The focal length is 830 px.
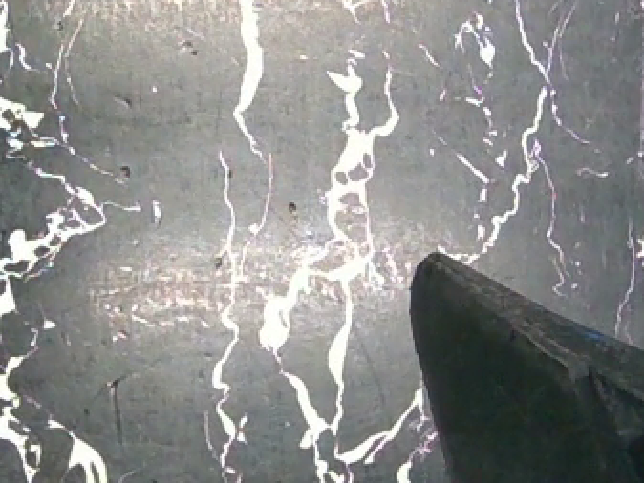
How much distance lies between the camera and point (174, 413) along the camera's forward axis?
1.030 ft

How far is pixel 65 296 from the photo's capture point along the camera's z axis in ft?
0.954

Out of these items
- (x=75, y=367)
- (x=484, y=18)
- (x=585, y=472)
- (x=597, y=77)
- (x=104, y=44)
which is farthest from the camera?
(x=597, y=77)

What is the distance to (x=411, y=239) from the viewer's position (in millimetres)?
331

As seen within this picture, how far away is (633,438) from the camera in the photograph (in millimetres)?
87

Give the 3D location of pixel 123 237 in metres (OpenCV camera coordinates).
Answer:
(-0.072, -0.001, 0.293)

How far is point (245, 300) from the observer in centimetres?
31.4

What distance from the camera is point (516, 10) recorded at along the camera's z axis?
12.82 inches

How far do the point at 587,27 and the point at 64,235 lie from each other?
0.216 m

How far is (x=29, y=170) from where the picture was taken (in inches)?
10.92

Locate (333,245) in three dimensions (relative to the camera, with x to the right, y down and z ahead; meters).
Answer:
(0.003, 0.001, 0.321)

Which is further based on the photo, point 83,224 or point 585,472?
point 83,224

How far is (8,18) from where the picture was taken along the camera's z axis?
264 mm

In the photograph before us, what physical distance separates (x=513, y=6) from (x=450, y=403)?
22.6cm

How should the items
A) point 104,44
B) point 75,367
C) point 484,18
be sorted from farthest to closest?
point 484,18
point 75,367
point 104,44

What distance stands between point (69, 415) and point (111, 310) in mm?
43

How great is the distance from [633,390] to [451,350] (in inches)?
1.83

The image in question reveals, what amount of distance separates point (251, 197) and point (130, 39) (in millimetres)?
73

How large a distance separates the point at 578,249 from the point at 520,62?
0.080m

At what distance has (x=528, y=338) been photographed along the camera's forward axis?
10.9cm

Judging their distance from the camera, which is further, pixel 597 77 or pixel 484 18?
pixel 597 77

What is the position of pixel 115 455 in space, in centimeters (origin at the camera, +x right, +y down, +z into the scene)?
(-7.8, 8.1, 31.0)

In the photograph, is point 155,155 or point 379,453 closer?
point 155,155
